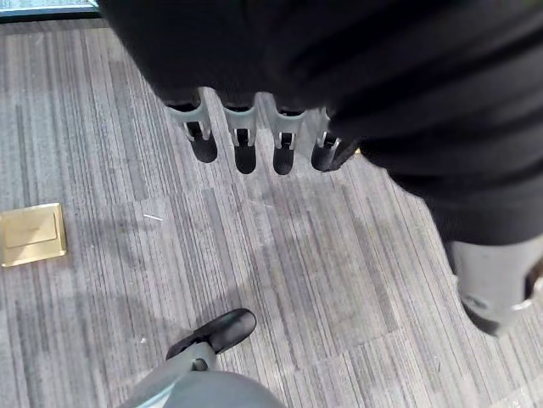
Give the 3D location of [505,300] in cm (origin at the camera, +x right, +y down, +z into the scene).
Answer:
(9.1, 3.2, 10.6)

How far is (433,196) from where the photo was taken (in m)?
0.081

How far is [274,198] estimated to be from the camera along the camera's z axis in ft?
2.245

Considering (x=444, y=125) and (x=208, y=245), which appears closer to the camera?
(x=444, y=125)

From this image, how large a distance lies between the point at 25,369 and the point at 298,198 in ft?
2.212

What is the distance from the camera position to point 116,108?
0.637 m

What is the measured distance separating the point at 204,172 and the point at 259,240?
0.217m

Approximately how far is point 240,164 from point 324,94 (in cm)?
16.7

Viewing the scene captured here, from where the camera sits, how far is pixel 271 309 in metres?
0.630

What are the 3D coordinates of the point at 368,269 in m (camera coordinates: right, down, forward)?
(0.240, 0.132, 0.702)

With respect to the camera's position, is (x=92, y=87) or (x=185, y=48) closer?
(x=185, y=48)

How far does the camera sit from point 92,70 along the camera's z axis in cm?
64.2

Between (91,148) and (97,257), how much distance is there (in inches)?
9.96

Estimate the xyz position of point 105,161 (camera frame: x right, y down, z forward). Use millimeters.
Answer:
(-399, -134, 607)

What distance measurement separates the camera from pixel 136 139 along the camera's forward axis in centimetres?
63.3

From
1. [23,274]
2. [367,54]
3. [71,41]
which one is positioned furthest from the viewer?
[71,41]

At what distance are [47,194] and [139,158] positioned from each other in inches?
7.94

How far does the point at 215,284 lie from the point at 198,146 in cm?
49.7

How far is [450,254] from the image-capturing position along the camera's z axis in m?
0.111

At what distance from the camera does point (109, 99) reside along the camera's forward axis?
2.091 ft

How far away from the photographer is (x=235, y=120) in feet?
0.461

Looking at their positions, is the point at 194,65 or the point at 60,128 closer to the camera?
the point at 194,65

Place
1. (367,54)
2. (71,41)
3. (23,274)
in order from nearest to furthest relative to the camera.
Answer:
1. (367,54)
2. (23,274)
3. (71,41)
